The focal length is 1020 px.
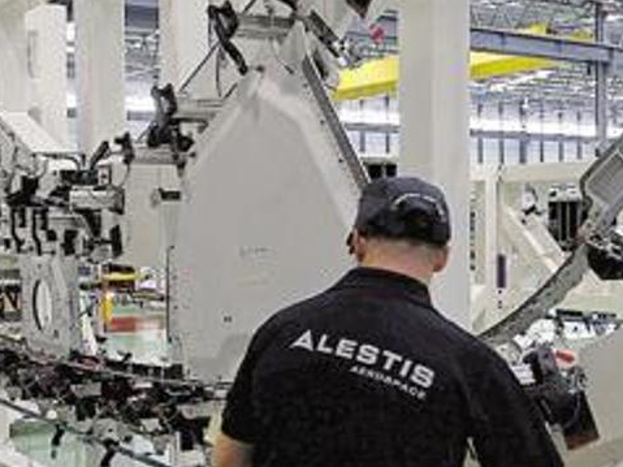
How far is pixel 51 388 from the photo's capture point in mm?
3944

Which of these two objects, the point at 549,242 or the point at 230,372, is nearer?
the point at 230,372

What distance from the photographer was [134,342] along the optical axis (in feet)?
36.7

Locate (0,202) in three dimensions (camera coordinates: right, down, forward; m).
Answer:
(-1.36, -0.14, 4.41)

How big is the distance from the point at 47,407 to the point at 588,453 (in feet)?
9.11

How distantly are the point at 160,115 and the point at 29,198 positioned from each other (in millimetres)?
1316

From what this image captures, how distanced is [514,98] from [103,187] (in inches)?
881

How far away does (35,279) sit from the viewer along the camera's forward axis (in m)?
4.23

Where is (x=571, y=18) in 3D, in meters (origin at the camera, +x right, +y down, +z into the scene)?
(4.16, -3.44, 16.28)

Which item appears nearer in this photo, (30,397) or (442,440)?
(442,440)

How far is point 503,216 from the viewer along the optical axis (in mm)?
8786

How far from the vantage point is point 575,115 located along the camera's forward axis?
2811 centimetres

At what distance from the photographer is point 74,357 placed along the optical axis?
12.6ft

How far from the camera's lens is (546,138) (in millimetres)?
27959

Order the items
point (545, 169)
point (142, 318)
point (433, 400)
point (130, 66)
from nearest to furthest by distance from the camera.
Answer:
point (433, 400) → point (545, 169) → point (142, 318) → point (130, 66)

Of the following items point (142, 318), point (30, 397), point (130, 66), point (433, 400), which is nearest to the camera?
point (433, 400)

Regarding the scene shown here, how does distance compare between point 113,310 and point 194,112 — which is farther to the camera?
point 113,310

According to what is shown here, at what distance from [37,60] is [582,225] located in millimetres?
4034

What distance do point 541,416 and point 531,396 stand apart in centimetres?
8

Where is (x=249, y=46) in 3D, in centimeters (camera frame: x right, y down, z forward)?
(-18, -53, 284)

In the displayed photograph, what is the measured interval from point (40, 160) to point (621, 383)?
297 cm

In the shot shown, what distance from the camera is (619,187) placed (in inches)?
72.0

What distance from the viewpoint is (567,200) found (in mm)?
3844
